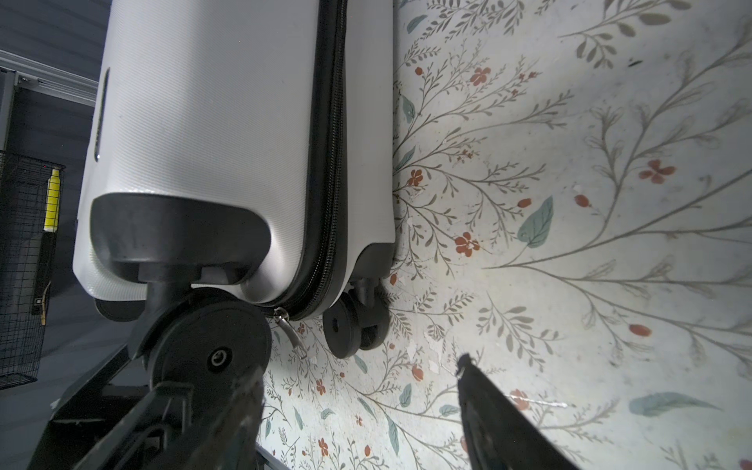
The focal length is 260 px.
- The metal zipper slider at pixel column 280, row 314 stays still: does the gripper need to go right to line up with it?
[A] No
[B] Yes
- [A] No
- Should the luggage at pixel column 236, row 191 go left or right if it is to be horizontally centred in this photo?
[A] right
[B] left
- [A] right
- To reach the metal zipper slider at pixel column 280, row 314 in this image, which way should the luggage at pixel column 236, row 191 go vertically?
[A] down
[B] up
- [A] down
